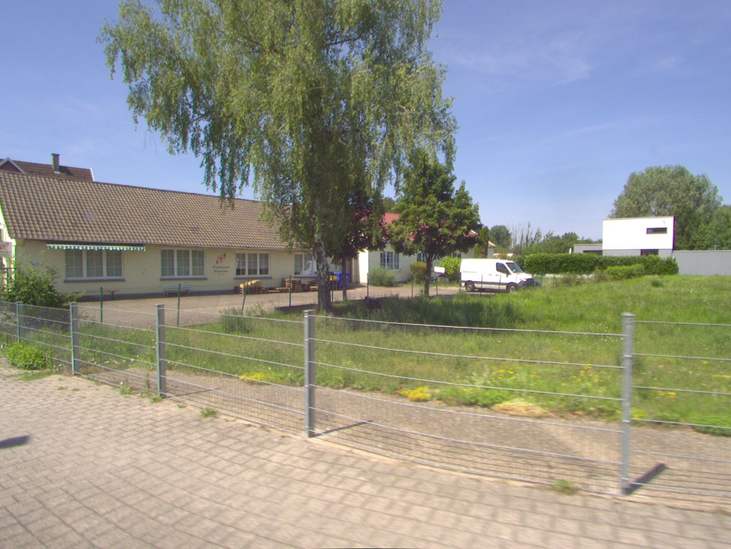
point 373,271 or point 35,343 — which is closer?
point 35,343

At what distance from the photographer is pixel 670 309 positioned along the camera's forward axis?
1924cm

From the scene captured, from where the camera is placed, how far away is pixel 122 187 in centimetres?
2871

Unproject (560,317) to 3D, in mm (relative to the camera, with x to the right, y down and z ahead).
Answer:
(7116, 1520, 16292)

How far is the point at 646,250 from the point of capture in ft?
179

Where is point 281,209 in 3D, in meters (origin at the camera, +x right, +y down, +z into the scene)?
(-2.61, -1.95, 14.05)

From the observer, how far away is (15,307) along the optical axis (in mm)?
8613

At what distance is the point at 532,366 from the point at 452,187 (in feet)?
57.0

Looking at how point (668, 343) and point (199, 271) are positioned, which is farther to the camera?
point (199, 271)

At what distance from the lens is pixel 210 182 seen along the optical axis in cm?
1397

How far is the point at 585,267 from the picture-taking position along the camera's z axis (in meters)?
54.3

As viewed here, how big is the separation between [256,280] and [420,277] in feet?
51.9

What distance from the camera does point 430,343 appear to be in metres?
10.5

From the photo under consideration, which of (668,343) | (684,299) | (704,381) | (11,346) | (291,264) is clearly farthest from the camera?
(291,264)

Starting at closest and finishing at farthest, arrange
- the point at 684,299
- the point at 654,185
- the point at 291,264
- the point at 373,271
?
the point at 684,299, the point at 291,264, the point at 373,271, the point at 654,185

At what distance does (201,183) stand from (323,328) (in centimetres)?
576

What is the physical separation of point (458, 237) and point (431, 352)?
15316 millimetres

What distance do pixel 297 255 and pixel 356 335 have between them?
21103 mm

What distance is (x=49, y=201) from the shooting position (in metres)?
24.1

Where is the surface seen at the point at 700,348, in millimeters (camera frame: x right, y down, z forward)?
(8628, 1831, 11469)

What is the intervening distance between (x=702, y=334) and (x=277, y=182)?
13516 millimetres

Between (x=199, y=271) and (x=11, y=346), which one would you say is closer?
(x=11, y=346)

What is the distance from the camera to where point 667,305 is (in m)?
21.7
